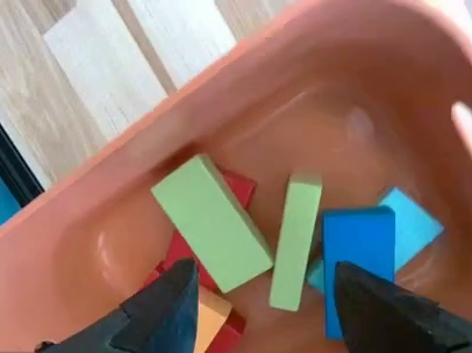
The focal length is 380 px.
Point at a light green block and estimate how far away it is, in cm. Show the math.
Location: (195, 197)
Edges: (177, 170), (251, 278)
Size in the image = sqrt((251 - 177)^2 + (278 - 170)^2) = 131 px
Actual size: about 6.1 cm
Distance = focal length * actual size / size in the image = 380 * 6.1 / 131 = 17.7 cm
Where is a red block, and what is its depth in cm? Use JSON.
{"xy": [229, 336], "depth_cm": 19.9}
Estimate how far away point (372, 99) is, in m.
0.17
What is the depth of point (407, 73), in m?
0.14
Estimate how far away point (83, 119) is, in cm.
20.6
